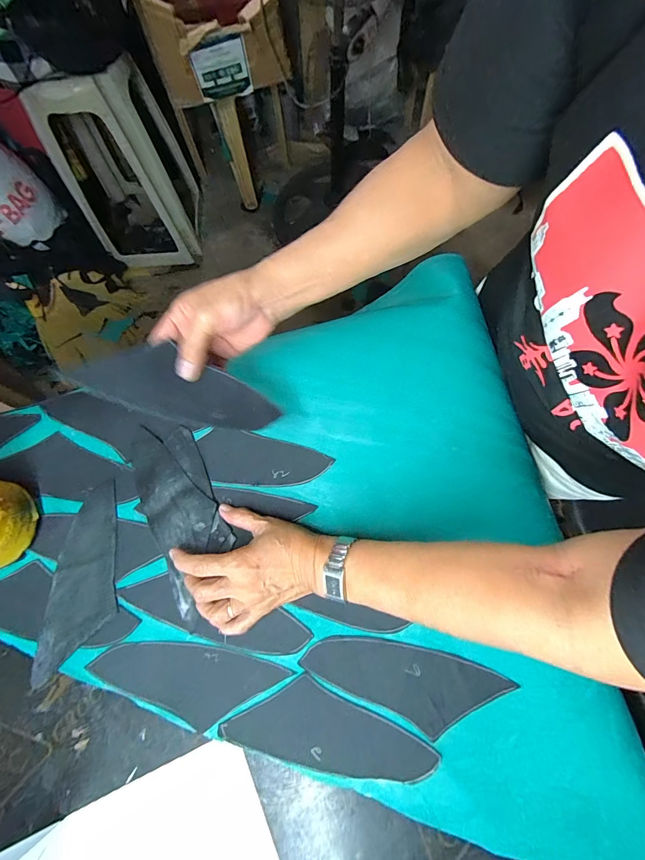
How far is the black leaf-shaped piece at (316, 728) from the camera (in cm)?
35.7
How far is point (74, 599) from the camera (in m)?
0.392
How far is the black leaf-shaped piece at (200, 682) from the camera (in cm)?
36.6
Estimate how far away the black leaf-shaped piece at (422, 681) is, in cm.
36.9
